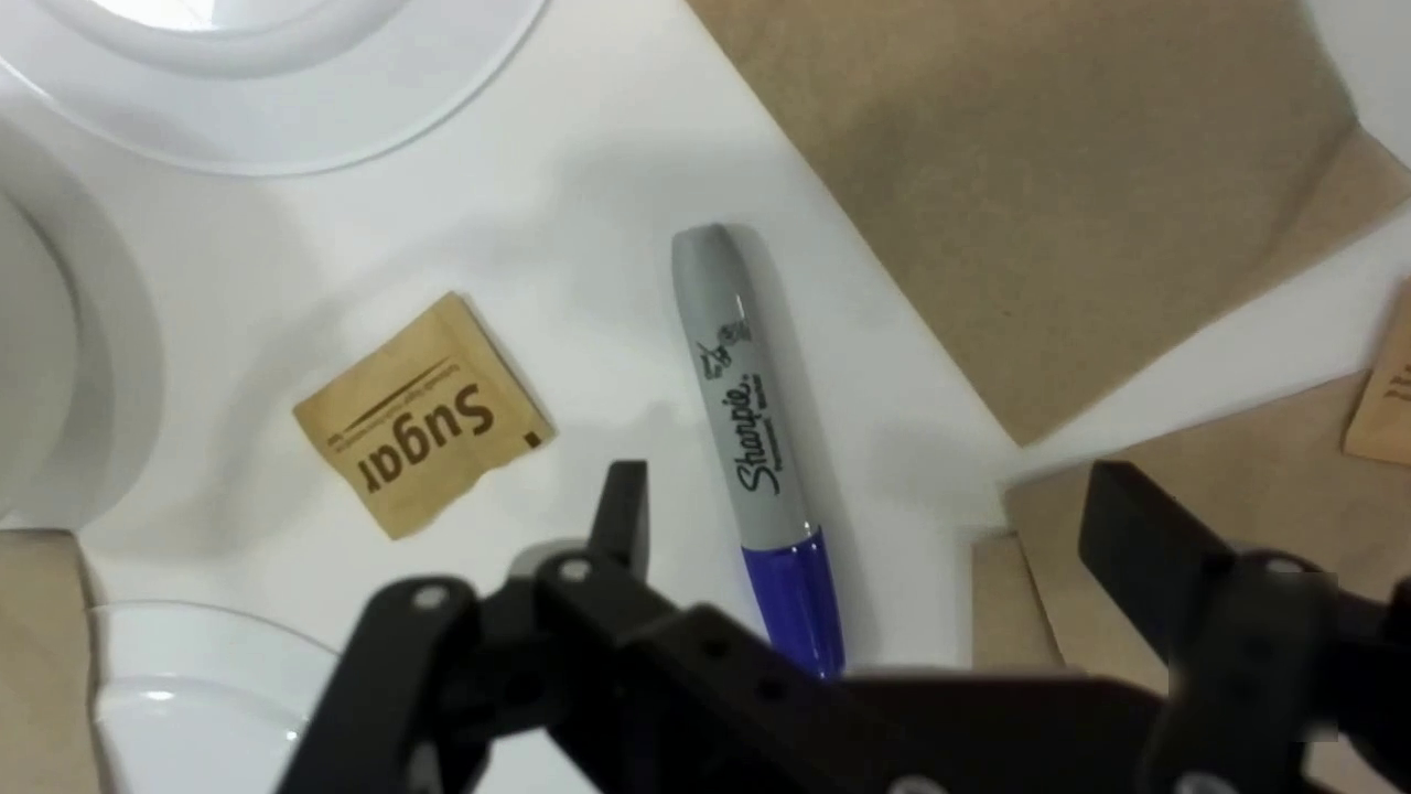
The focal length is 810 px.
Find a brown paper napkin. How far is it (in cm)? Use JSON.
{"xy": [1036, 199], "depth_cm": 20.1}
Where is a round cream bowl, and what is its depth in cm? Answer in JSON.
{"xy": [28, 353], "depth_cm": 19.2}
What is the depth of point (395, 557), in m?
0.245
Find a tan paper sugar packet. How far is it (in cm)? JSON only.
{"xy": [424, 417], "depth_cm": 22.5}
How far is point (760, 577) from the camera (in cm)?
22.5
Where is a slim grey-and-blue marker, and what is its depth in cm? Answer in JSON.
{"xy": [755, 441], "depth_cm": 21.3}
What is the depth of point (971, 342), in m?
0.213
